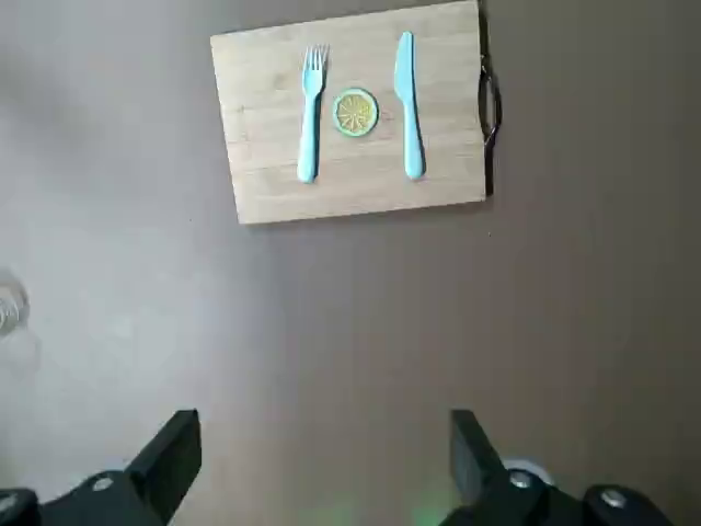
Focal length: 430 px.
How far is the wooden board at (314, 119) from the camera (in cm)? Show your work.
Physical size ≈ 32.7 cm
Edge pixels: (224, 131), (476, 100)
Apparent size = √((476 − 224)² + (131 − 100)²) = 254 px
Distance from the camera = focal length × physical size ÷ apparent size = 430 × 32.7 ÷ 254 = 55.4 cm
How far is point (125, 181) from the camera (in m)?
0.595
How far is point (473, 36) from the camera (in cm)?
51.2
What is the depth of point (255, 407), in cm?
65.8
